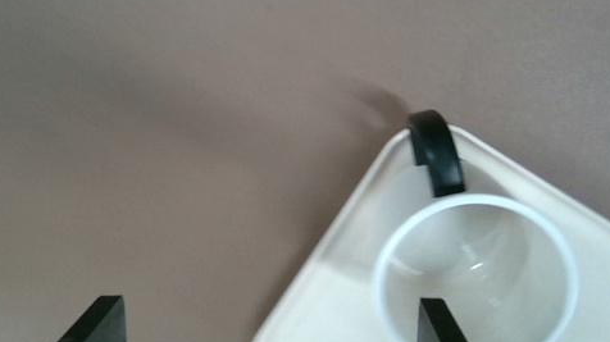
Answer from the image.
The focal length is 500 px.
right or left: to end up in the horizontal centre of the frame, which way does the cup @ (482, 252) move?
left
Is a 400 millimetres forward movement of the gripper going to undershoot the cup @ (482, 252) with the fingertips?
no
